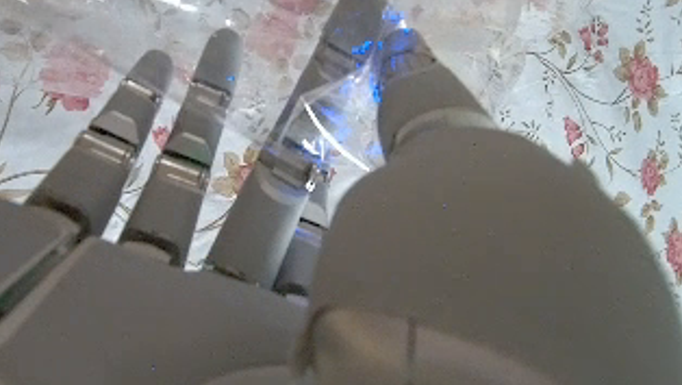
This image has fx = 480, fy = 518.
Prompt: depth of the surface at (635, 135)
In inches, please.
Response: In this image, the depth of the surface at (635, 135) is roughly 29.2 in.

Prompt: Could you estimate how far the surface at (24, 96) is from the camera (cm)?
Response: The surface at (24, 96) appears at a camera distance of 40.1 cm.

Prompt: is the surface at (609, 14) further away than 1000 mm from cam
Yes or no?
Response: No

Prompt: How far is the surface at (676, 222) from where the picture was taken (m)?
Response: In this image, the depth of the surface at (676, 222) is roughly 0.784 m.

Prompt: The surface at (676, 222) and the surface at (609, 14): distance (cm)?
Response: The real-world distance between the surface at (676, 222) and the surface at (609, 14) is approximately 29.8 cm.

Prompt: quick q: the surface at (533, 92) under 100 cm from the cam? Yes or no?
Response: Yes

